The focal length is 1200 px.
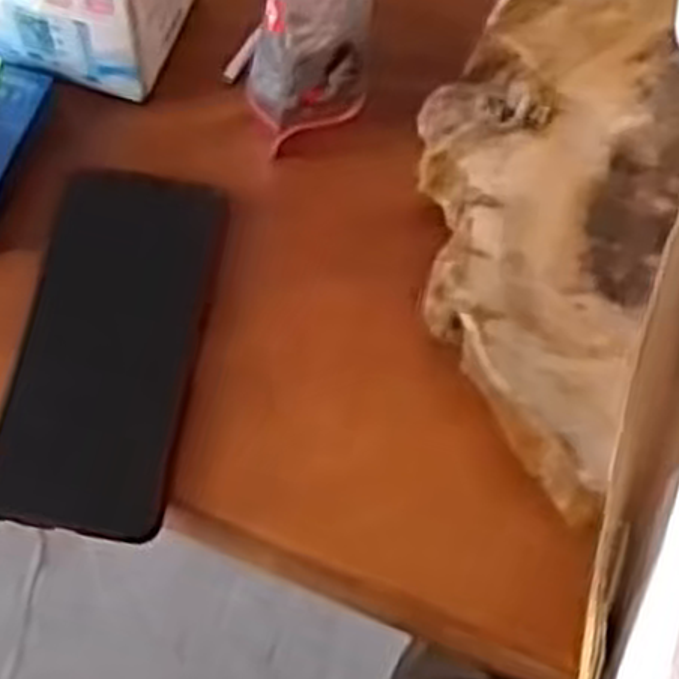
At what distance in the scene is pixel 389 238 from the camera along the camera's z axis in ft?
1.837

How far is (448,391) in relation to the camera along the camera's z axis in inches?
20.73

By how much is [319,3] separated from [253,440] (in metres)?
0.183

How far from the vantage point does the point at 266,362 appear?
52.0cm

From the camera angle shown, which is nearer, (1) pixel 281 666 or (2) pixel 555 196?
(2) pixel 555 196

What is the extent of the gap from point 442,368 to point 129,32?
0.204m

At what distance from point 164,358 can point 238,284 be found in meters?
0.060

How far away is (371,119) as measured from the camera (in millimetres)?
582

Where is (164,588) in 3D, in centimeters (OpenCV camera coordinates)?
(-17.2, 24.0, 119.7)

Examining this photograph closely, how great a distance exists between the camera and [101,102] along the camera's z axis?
569mm

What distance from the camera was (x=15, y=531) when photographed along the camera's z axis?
1224 mm

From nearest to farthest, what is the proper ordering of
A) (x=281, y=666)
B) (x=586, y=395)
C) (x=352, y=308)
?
(x=586, y=395), (x=352, y=308), (x=281, y=666)

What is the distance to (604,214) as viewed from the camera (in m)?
0.500

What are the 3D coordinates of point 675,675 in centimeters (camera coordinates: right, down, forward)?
(8.3, 8.3, 32.3)

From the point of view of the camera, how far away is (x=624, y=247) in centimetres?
49.9

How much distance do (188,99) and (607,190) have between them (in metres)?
0.211

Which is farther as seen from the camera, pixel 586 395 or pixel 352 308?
pixel 352 308

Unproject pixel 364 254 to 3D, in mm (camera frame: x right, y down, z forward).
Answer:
(11, -39, 553)

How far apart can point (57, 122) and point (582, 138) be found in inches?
9.55

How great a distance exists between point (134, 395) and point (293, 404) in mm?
71

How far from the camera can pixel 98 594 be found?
3.936 ft

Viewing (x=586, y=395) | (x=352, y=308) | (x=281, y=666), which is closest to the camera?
(x=586, y=395)
